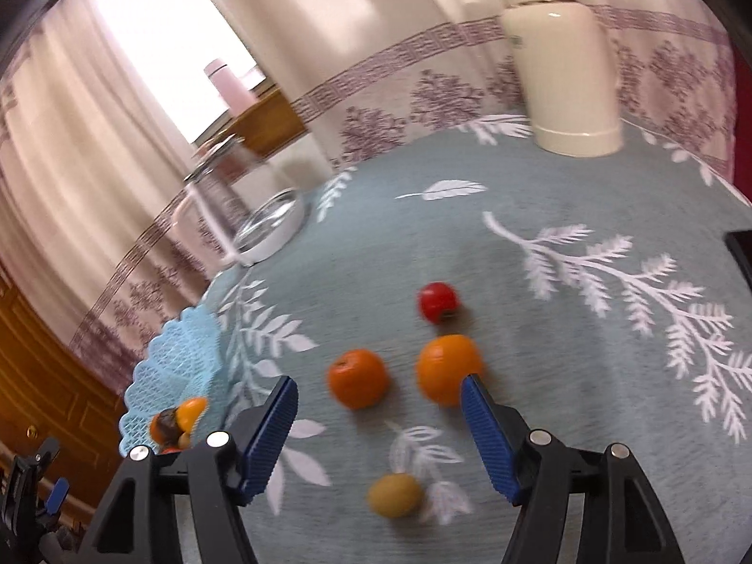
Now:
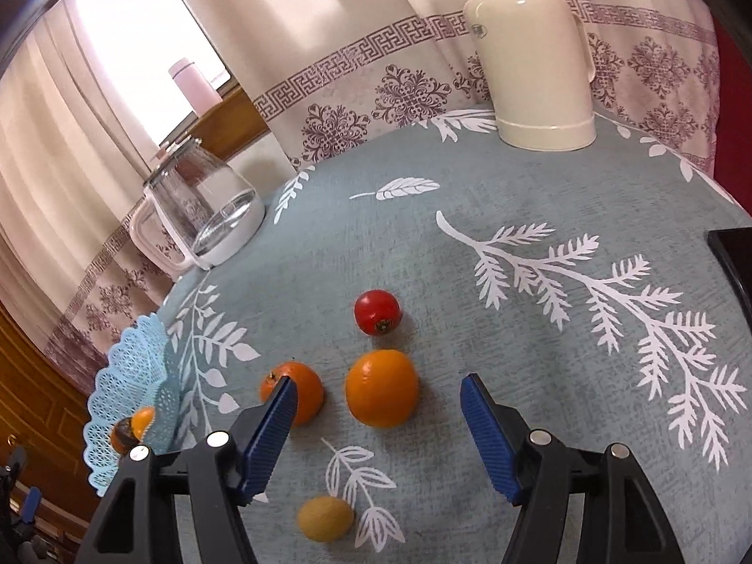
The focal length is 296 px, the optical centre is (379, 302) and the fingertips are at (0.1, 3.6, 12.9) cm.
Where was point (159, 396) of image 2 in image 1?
[212, 386]
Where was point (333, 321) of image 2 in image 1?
[392, 312]
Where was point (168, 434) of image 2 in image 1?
[218, 424]
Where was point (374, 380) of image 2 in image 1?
[444, 363]
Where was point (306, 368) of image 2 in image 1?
[370, 355]
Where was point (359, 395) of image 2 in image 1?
[432, 377]
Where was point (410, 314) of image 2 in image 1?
[469, 304]
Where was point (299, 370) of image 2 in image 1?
[363, 357]
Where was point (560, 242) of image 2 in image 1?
[597, 242]
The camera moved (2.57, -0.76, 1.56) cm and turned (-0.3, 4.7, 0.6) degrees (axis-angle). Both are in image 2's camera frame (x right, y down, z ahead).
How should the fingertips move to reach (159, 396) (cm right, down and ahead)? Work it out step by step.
Match in image 1: (212, 386)
Lens distortion: too large to triangulate
Depth by eye ≈ 18.1 cm
Right of the camera ≈ -17.8 cm
Down from the camera ≈ 7.6 cm
Offset = (right, down, depth) − fingertips = (-17.8, 7.6, 18.1) − (0.1, 3.6, 12.9) = (-17.9, 4.0, 5.2) cm
If I closed now, would that point be between the fingertips? no
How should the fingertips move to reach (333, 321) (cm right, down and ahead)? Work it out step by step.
Match in image 1: (392, 312)
Lens distortion: small
Corrected for the turn = (392, 312) rotated by (0.3, -4.7, -0.6) degrees = (368, 310)
Disparity in x = 368 − 333 = 35 px
Pixels from centre = 368 − 379 = -11 px
Depth = (focal length × move right − pixels from centre × move ahead) ÷ disparity = (296 × 2.57 − (-11) × 1.56) ÷ 35 = (760.72 − (-17.16)) ÷ 35 = 777.88 ÷ 35 = 22.2 cm
Right of the camera = (x − centre x) × depth ÷ focal length = (333 − 379) × 22.2 ÷ 296 = -3.4 cm
Down from the camera = (y − centre y) × depth ÷ focal length = (321 − 302) × 22.2 ÷ 296 = 1.4 cm
Offset = (right, down, depth) − fingertips = (-3.4, 1.4, 22.2) − (0.1, 3.6, 12.9) = (-3.5, -2.2, 9.3) cm
If I closed now, would that point be between the fingertips? no
